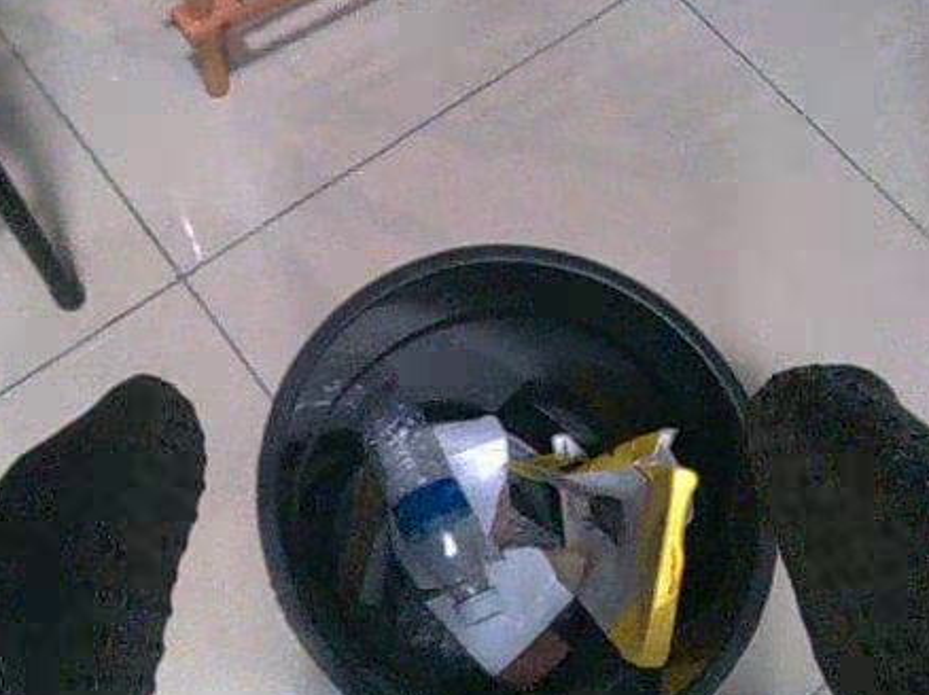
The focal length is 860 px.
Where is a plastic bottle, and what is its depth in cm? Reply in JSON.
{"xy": [433, 520], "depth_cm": 54.7}
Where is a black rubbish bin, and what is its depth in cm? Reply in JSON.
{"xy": [480, 329], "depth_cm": 53.8}
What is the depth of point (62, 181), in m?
0.72
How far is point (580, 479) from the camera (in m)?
0.52
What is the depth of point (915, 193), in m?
0.77
